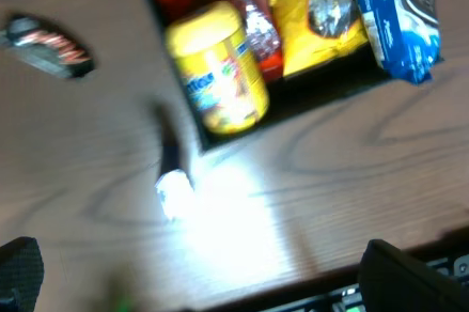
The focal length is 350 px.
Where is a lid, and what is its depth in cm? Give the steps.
Position in the image: (203, 28)
Edge pixels: (166, 47), (237, 11)
Apparent size = √((237 - 166)² + (47 - 11)²) = 80 px
Real size ≈ 5.6 cm
Distance from the camera = focal length × real size / apparent size = 350 × 5.6 / 80 = 24.5 cm
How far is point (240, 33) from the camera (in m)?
0.250
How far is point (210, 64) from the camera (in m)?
0.246
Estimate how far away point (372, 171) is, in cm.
37.5
